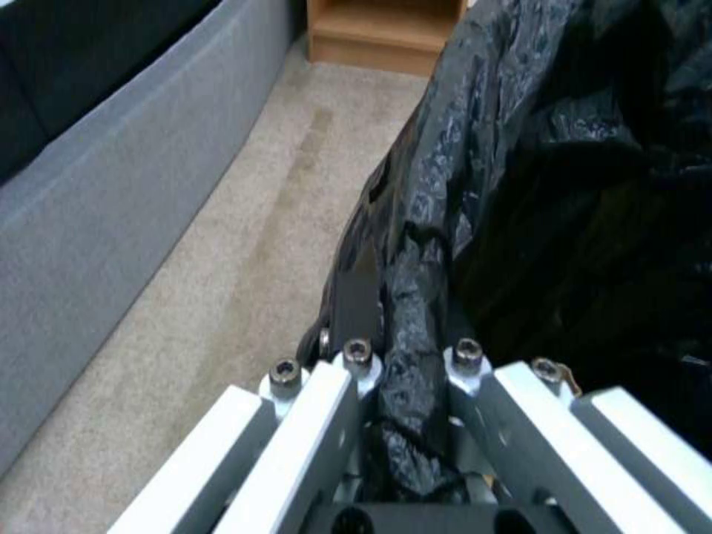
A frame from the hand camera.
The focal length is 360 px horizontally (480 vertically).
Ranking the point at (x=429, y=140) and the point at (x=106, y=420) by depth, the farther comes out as the point at (x=106, y=420).
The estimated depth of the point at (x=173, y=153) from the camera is 55.0 cm.
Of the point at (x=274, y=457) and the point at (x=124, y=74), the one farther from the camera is the point at (x=124, y=74).
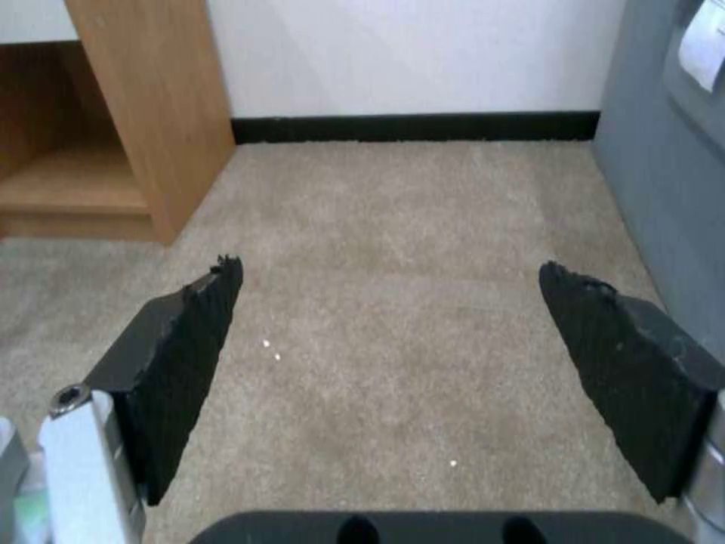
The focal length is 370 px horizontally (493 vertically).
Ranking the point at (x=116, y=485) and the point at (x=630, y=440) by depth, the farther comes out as the point at (x=630, y=440).
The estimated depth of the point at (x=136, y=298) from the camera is 60.7 cm.
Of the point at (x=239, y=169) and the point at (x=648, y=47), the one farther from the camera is the point at (x=239, y=169).
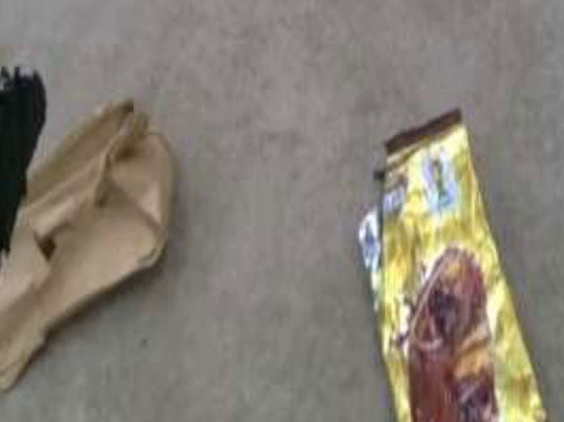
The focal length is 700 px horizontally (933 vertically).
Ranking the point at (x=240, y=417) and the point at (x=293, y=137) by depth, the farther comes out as the point at (x=293, y=137).
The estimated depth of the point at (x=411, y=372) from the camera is 37.8 cm.
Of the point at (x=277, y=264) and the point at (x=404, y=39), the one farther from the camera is the point at (x=404, y=39).
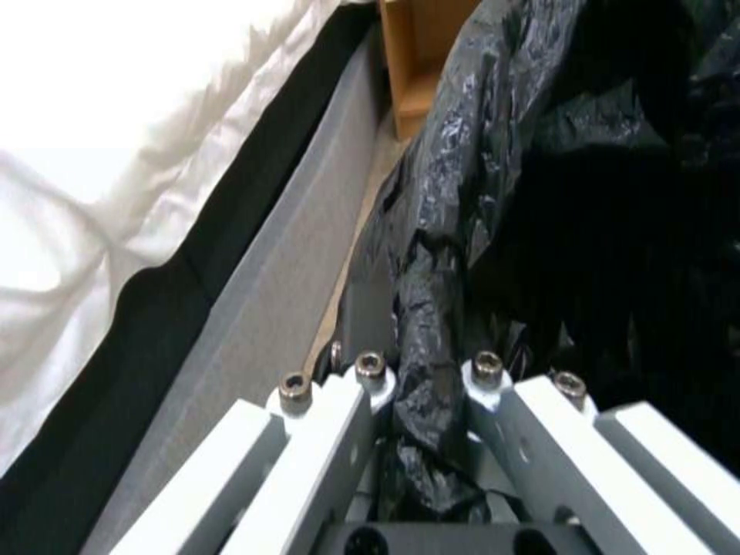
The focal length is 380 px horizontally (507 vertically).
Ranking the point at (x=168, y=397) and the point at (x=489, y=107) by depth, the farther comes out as the point at (x=168, y=397).
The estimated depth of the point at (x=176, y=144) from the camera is 37.5 cm.
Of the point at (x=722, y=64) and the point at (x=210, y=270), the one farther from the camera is the point at (x=210, y=270).
